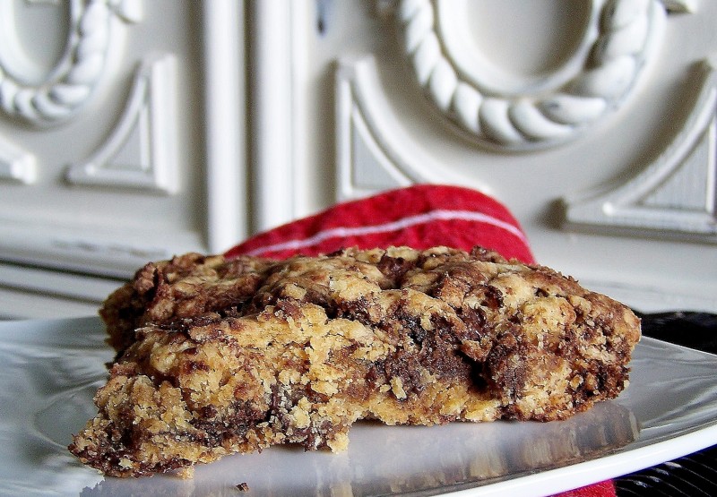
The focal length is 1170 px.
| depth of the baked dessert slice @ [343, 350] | 0.174 meters |
